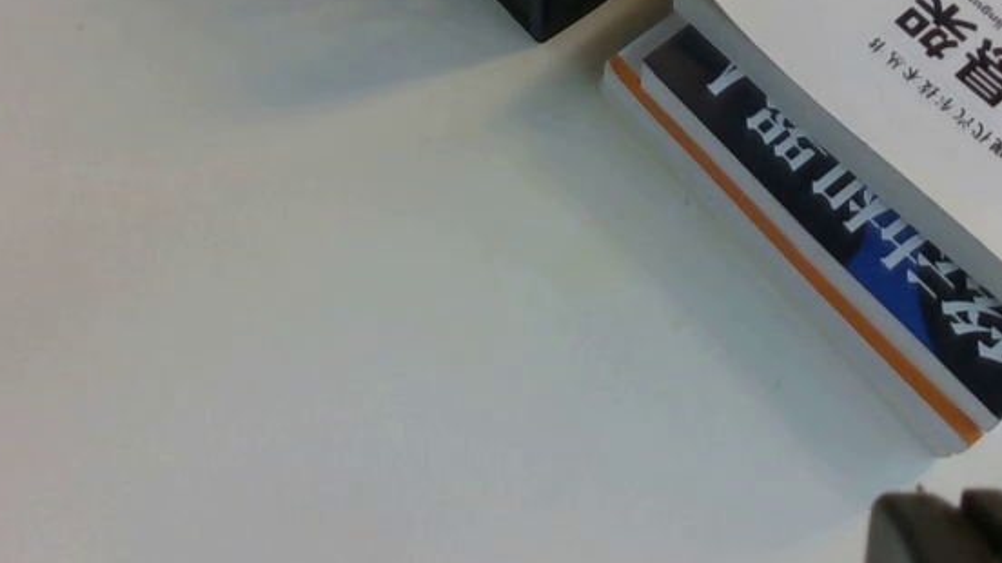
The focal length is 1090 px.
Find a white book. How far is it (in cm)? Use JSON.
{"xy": [915, 31], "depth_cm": 37.7}
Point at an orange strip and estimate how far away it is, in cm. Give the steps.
Position in the image: (968, 431)
Edge pixels: (609, 61), (977, 441)
Size in the image = √((977 − 609)² + (441 − 61)²) = 529 px
True size ≈ 18.8 cm
Depth = focal length × true size / size in the image = 1090 × 18.8 / 529 = 38.7 cm
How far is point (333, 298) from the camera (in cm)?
42.5
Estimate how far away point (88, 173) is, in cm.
45.1
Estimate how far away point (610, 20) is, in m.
0.460
